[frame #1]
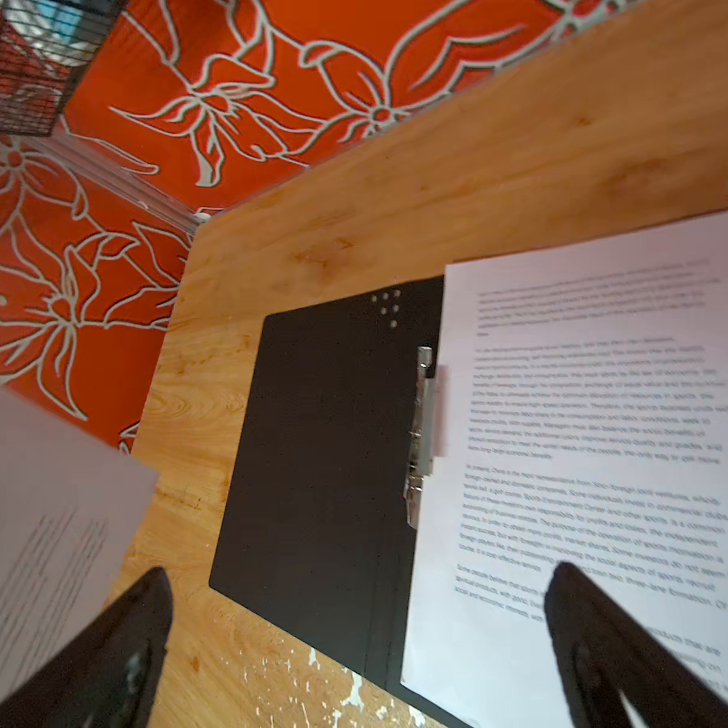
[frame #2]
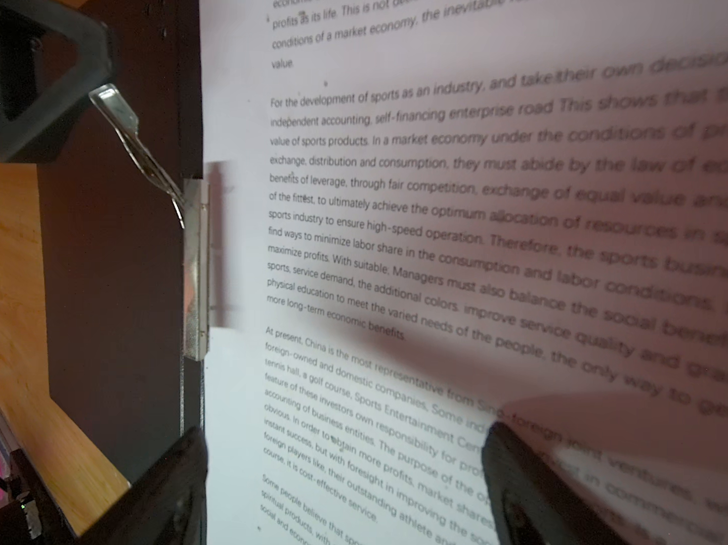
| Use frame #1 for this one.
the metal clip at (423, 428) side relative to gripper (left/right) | Right |
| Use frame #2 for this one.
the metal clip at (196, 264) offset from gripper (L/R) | Left 0.069 metres |
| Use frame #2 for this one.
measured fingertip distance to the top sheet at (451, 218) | 0.067 metres |
